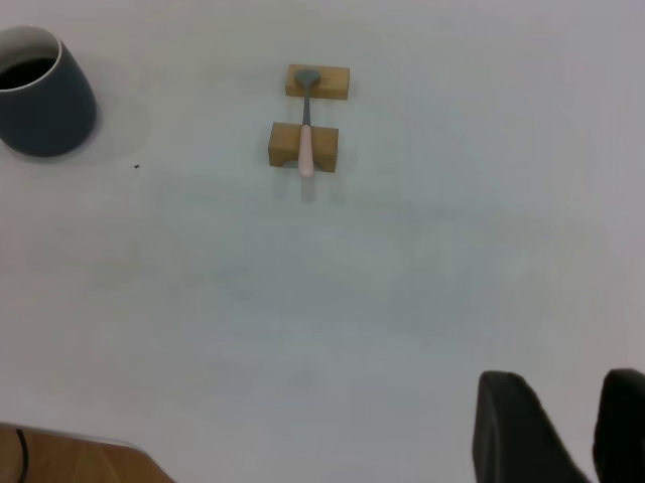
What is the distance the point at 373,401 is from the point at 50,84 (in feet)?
1.02

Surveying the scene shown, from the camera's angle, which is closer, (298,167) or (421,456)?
(421,456)

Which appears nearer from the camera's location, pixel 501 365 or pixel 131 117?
pixel 501 365

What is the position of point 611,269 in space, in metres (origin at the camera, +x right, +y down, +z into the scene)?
(0.211, 0.016, 0.445)

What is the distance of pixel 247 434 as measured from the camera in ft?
1.26

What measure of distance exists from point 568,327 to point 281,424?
8.09 inches

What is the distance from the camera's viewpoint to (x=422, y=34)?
1.803ft

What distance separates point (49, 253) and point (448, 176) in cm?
30.2

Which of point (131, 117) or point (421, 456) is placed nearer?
point (421, 456)

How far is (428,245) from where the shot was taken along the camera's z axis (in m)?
0.45

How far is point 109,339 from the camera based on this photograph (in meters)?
0.41

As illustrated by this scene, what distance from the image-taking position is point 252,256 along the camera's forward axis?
44.4cm

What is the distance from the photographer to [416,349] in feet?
1.35

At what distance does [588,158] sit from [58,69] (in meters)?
0.40

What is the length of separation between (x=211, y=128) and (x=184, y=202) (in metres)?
0.07

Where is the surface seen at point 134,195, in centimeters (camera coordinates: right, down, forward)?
(-13.9, -3.9, 46.6)

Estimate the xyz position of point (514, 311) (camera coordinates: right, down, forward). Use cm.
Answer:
(13.6, 4.4, 42.6)

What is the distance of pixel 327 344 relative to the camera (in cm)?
41.2

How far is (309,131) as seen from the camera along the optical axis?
465 mm

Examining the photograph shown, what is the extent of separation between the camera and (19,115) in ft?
1.42

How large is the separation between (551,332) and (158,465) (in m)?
0.27
